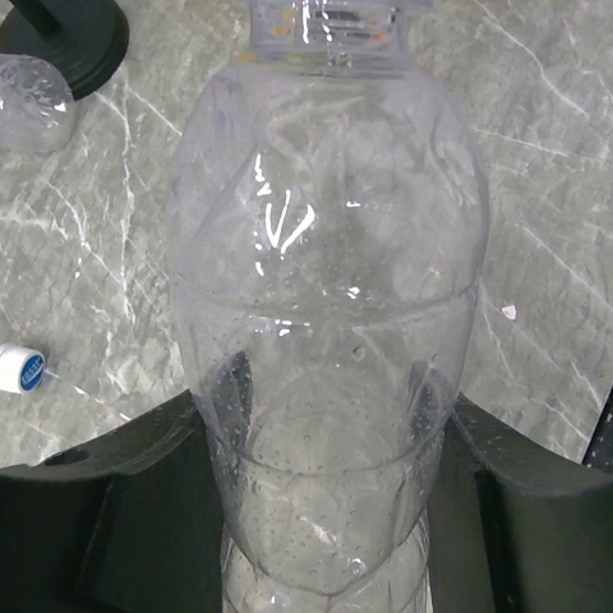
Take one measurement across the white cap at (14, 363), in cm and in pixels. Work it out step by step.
Real size ~ 3.0 cm
Edge pixels: (10, 392), (17, 347)
Size in pixels = sqrt((17 - 10)**2 + (392 - 347)**2) = 46 px
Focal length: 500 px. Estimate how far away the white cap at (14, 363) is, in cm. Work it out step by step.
Depth = focal length * real size / size in pixels = 500 * 3.0 / 46 = 32.6 cm
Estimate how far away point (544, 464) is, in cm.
7.5
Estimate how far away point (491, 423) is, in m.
0.097
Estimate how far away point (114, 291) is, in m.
0.355
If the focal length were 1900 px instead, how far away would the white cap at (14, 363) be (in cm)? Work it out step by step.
Depth = focal length * real size / size in pixels = 1900 * 3.0 / 46 = 123.9 cm
